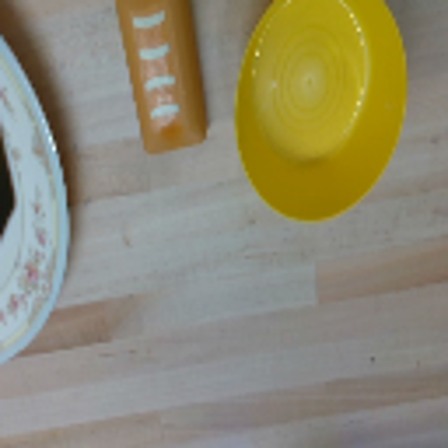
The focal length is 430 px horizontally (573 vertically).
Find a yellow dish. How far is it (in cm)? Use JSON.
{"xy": [320, 99], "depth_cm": 34.5}
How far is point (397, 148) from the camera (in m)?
0.36
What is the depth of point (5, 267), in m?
0.39
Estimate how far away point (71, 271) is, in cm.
39.0
